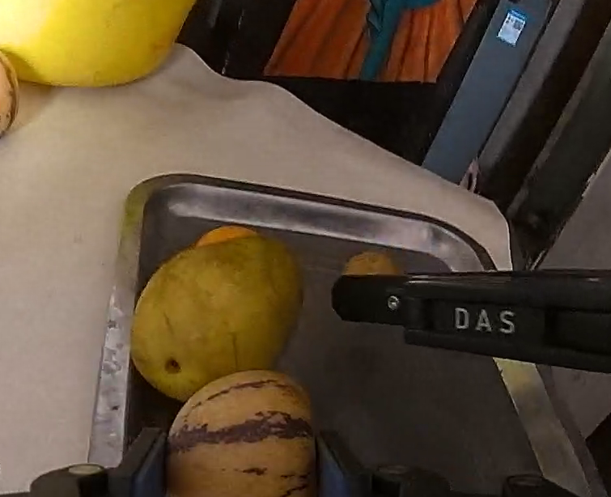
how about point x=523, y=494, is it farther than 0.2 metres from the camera No.
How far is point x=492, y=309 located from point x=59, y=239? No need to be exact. About 0.19 metres.
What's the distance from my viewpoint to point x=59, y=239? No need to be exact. About 0.26 metres.
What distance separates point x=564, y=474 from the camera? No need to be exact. About 0.23 metres.
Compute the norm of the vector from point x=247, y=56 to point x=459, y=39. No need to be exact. About 0.66 metres.
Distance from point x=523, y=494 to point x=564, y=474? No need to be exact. About 0.17 metres.
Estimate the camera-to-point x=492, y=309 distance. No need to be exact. About 0.15 metres.
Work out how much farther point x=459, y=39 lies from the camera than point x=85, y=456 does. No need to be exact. About 1.08 metres.
